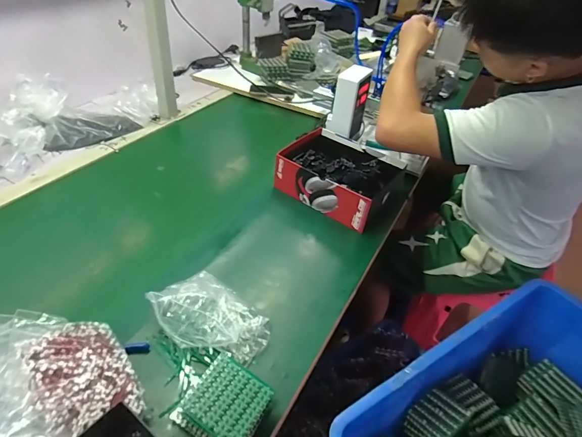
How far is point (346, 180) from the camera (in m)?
0.814
